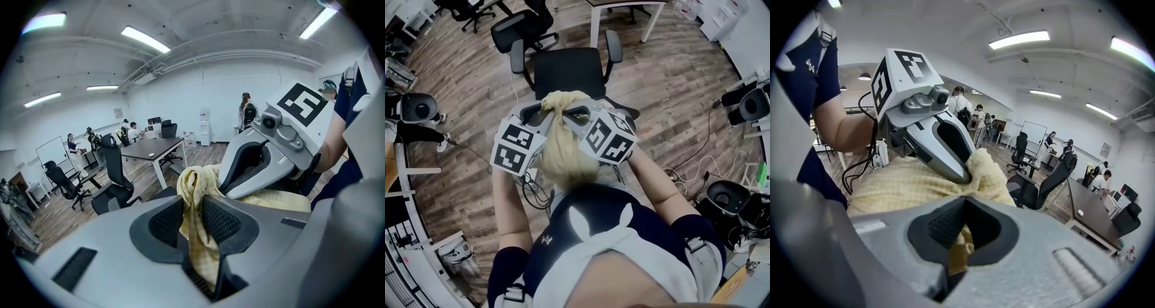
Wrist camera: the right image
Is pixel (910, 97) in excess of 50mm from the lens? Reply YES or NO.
YES
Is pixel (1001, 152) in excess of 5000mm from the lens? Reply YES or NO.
NO
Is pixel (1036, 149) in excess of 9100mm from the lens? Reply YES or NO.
NO
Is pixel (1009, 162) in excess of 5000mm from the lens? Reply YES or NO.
NO
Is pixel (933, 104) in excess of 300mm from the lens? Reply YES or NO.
NO
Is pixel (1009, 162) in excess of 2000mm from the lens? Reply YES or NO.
YES
